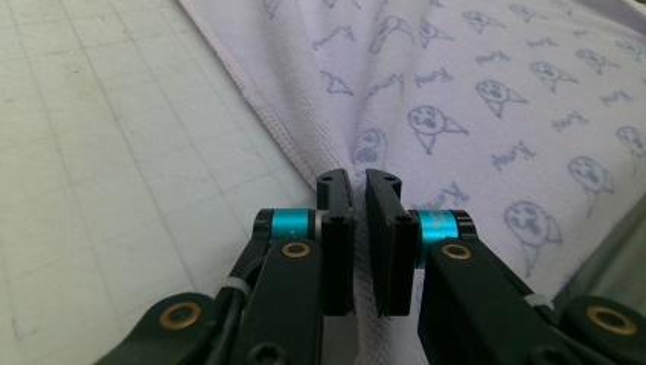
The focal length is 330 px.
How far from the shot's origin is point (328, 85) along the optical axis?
153mm

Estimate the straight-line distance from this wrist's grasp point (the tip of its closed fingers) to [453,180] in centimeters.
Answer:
4.4

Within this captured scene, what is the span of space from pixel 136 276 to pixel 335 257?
60 mm

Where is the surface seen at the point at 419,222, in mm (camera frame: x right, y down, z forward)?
(23, 10, 81)

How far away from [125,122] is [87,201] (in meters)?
0.036

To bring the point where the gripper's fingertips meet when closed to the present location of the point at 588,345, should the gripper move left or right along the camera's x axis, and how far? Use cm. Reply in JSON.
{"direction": "right", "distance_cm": 3.1}

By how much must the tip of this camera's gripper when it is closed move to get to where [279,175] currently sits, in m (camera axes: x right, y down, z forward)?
(-0.026, -0.010, 0.009)

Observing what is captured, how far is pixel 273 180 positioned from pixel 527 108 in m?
0.147

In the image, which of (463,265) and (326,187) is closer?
(463,265)

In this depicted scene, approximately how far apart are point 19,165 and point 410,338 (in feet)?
0.435

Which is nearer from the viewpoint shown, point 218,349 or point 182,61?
point 218,349

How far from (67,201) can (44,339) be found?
0.135 feet

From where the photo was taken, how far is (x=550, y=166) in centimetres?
15.1

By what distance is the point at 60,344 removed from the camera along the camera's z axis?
8.2cm

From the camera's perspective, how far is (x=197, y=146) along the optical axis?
12.5 cm

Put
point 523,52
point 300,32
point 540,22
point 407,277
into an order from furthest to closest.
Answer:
point 540,22 → point 523,52 → point 300,32 → point 407,277

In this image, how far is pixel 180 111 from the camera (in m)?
0.133

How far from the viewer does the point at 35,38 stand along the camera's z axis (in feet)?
0.466

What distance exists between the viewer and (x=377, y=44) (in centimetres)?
17.6

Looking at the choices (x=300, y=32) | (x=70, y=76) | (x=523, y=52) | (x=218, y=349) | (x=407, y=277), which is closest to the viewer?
(x=218, y=349)

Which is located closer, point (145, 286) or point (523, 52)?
point (145, 286)

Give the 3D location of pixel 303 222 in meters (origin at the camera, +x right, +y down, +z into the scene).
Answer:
(-0.005, 0.010, 0.082)

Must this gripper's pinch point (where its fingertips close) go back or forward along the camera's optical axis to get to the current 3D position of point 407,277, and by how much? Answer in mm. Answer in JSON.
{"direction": "back", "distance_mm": 36}

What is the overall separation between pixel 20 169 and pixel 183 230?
2.25 inches

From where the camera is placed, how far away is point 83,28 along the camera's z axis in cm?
15.1

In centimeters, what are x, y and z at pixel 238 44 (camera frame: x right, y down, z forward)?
(-4.1, -6.7, 15.9)

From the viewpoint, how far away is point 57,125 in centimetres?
11.9
